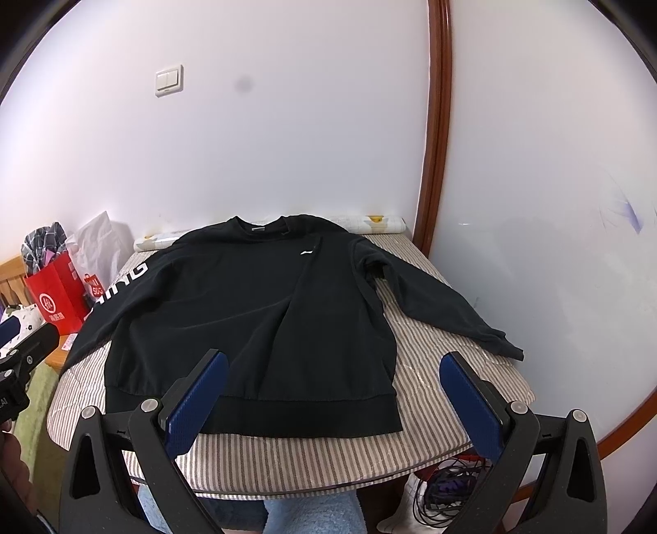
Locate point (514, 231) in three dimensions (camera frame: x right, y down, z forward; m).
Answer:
(0.422, -0.107, 0.465)

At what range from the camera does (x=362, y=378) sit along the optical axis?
34.0cm

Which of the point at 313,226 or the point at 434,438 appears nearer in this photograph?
the point at 434,438

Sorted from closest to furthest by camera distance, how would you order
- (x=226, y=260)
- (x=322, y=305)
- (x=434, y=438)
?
1. (x=434, y=438)
2. (x=322, y=305)
3. (x=226, y=260)

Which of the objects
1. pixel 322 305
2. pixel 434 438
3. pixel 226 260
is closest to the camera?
pixel 434 438

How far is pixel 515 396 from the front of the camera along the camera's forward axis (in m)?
0.309

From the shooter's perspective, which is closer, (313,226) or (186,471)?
(186,471)

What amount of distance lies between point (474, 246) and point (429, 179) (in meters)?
0.265

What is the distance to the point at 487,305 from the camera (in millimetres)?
585

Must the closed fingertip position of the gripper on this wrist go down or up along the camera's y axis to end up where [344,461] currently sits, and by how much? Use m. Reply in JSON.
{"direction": "down", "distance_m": 0.191}

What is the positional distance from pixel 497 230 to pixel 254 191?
68.0 cm

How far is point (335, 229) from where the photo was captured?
72.5 cm

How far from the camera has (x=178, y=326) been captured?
0.414m

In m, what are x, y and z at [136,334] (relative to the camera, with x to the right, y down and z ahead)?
(-0.379, 0.110, 0.380)

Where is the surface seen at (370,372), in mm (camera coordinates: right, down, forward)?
(57, 136, 346)

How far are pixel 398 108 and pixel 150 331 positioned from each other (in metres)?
0.854

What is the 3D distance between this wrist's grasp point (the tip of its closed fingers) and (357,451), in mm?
231

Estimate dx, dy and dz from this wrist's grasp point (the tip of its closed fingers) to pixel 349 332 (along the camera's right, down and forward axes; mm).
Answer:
(30, 53, 281)

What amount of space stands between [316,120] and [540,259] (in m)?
0.664

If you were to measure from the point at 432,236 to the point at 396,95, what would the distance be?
0.492 meters

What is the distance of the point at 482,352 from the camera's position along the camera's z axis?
397 millimetres

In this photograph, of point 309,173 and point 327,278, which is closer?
point 327,278

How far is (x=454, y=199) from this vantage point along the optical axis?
680 millimetres

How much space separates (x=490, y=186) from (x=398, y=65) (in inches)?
17.68

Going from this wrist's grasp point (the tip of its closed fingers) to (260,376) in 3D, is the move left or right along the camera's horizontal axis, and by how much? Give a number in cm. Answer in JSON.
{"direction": "left", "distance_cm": 10.2}

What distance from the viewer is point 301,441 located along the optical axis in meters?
0.275

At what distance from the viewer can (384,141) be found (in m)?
0.678
